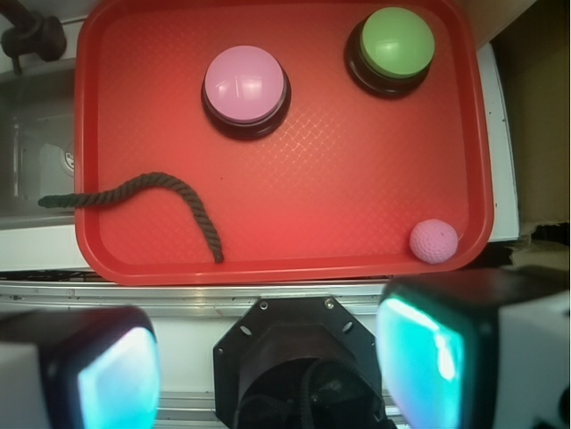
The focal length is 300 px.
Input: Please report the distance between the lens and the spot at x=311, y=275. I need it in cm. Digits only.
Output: 27.7
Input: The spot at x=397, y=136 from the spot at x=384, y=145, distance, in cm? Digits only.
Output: 1.6
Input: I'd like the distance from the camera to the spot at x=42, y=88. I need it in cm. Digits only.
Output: 29.2
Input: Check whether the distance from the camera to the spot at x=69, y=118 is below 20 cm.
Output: No
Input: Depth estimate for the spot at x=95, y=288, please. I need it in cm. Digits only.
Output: 28.0
